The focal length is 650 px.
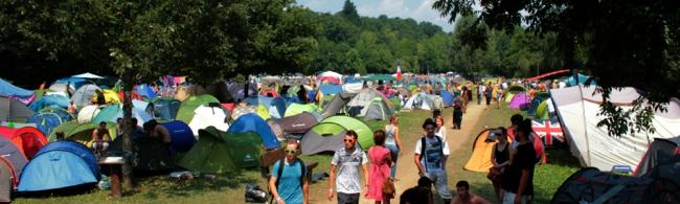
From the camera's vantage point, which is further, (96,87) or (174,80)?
(174,80)

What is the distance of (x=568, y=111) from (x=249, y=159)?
6934 millimetres

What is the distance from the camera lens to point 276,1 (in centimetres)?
3641

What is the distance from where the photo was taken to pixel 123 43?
10016 millimetres

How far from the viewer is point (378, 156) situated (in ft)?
26.9

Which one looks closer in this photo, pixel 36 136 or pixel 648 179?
pixel 648 179

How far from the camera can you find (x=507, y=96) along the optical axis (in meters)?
40.7

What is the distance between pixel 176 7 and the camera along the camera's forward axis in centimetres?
1000

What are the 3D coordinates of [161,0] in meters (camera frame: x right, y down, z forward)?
(-2.77, -1.58, 10.04)

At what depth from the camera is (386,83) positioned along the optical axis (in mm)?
63906

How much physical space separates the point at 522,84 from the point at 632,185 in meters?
46.6

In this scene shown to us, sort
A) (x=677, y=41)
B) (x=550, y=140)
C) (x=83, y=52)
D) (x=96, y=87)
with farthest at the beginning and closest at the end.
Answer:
(x=96, y=87) → (x=550, y=140) → (x=83, y=52) → (x=677, y=41)

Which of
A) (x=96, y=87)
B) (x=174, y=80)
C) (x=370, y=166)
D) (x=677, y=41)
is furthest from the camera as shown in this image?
(x=174, y=80)

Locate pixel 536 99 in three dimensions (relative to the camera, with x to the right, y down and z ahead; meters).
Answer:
(8.76, -0.09, 28.81)

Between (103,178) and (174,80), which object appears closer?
(103,178)

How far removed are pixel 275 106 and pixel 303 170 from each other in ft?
59.1

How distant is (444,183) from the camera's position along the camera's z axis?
8.62 metres

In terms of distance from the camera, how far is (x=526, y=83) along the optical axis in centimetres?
5300

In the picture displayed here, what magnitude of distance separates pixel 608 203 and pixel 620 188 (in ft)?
0.99

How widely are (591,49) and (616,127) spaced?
88 cm

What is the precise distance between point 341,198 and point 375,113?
18.3 metres

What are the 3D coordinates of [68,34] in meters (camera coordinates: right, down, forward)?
(-4.14, -1.04, 9.85)

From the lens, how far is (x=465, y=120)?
2697cm
